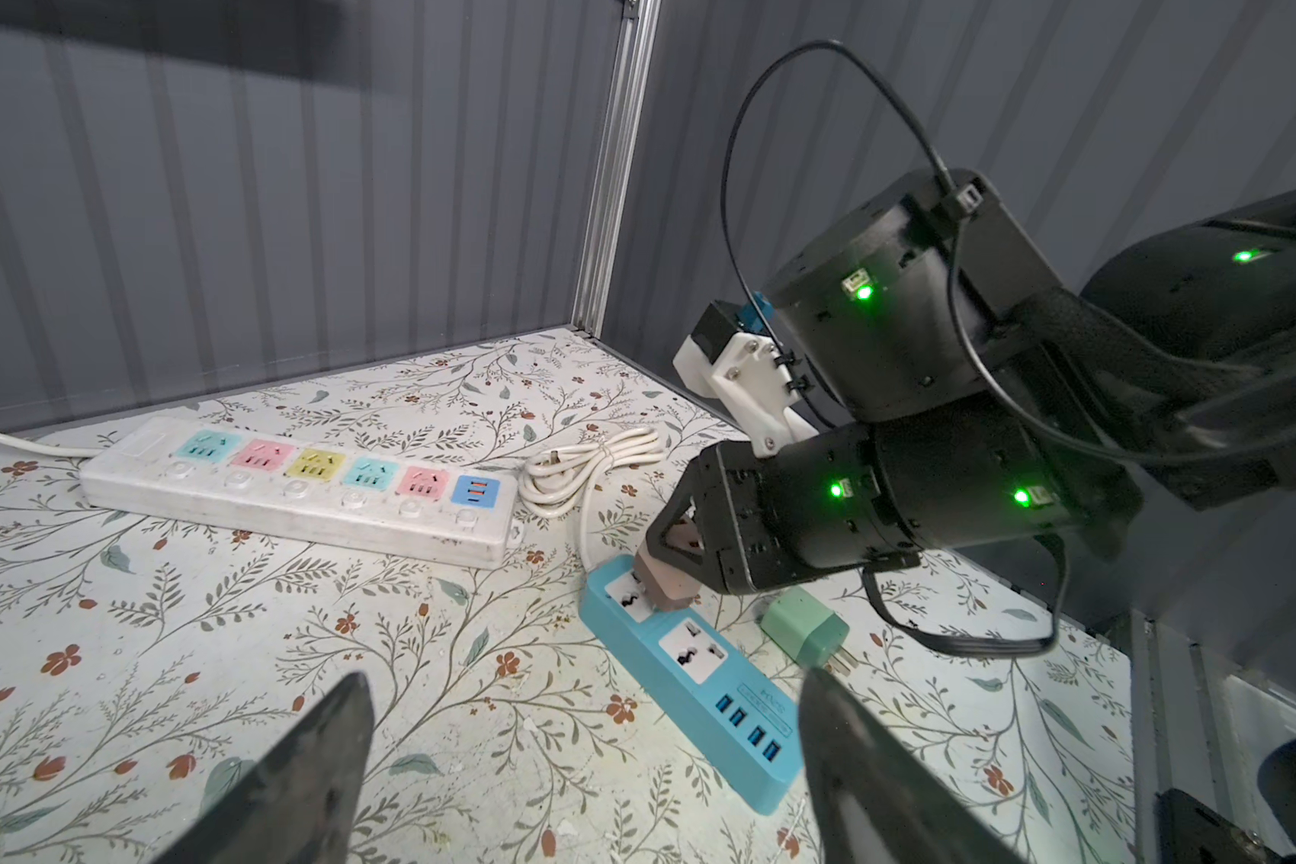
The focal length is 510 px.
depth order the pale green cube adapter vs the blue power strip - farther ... the pale green cube adapter
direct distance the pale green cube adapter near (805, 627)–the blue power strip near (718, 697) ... 97 mm
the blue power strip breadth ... 58 mm
